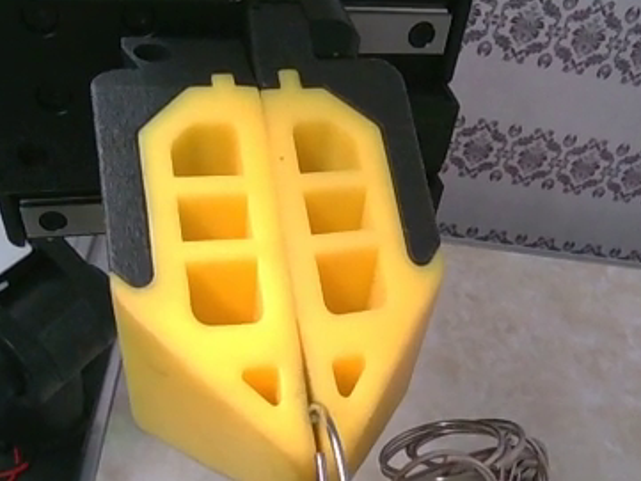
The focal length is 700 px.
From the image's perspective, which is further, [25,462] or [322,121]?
[25,462]

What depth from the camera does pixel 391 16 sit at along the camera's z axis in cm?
14.8

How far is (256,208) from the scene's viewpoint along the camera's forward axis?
107 millimetres

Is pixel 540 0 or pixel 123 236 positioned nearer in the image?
pixel 123 236

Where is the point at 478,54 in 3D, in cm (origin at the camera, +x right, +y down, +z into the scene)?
(14.5, -16.9, 65.0)

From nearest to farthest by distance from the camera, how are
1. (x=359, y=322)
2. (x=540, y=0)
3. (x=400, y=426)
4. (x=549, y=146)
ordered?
(x=359, y=322), (x=400, y=426), (x=540, y=0), (x=549, y=146)

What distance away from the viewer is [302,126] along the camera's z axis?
0.385ft

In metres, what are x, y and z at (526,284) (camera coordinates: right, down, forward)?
(0.203, 0.044, 0.679)

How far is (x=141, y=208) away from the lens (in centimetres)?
10.5

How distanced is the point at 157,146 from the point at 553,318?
1.970 feet

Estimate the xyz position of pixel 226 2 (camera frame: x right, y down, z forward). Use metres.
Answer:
(-0.017, -0.042, 0.130)

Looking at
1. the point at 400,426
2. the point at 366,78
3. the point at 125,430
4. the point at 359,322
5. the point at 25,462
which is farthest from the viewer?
the point at 400,426

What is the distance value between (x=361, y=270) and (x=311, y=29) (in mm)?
47

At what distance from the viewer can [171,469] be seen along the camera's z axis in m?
0.469

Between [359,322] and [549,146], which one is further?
[549,146]

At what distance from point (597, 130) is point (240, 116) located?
0.664 m

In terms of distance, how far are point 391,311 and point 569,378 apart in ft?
1.787

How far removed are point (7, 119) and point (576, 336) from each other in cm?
59.4

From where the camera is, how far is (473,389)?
568mm

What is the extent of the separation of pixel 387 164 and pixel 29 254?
0.326 m

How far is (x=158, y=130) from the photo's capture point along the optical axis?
0.111 m

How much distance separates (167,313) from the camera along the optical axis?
9.8cm

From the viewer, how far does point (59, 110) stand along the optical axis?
137 millimetres
